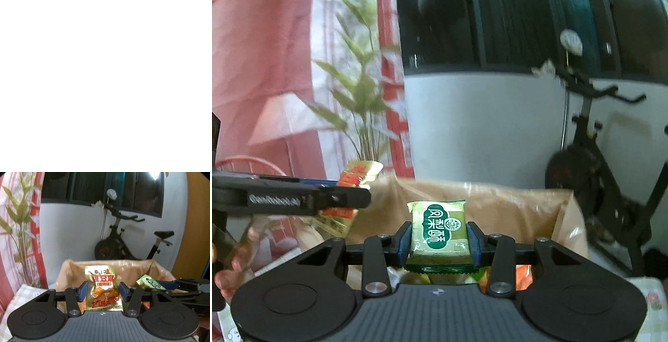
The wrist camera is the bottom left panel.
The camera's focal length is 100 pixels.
Any idea how far the green packet seen at (x=148, y=283) is from the brown cardboard box seen at (x=68, y=275)? Answer: about 18.6 centimetres
Where along the depth axis is the green packet seen at (x=148, y=283), counting from the camera? Answer: about 17.4 centimetres
What's nearer the camera in this picture, the gold snack packet seen at (x=103, y=288) or the checked tablecloth seen at (x=26, y=292)? Answer: the gold snack packet
